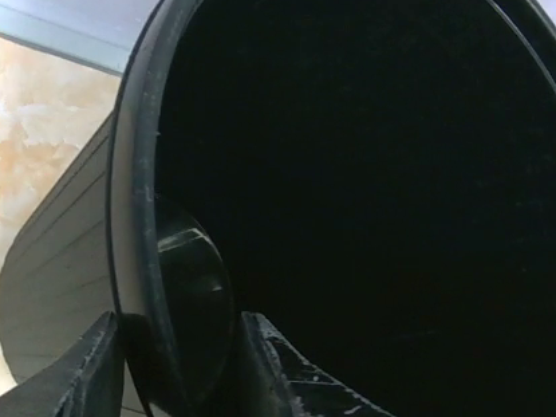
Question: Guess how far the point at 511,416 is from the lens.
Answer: Its depth is about 253 millimeters.

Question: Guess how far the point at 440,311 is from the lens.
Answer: Its depth is about 286 millimeters.

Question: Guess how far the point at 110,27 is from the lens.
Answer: Its depth is about 441 millimeters.

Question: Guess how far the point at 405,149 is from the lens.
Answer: Its depth is about 284 millimeters.

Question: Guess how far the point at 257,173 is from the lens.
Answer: Its depth is about 301 millimeters.

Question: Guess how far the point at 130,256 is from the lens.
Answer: Its depth is about 123 millimeters.

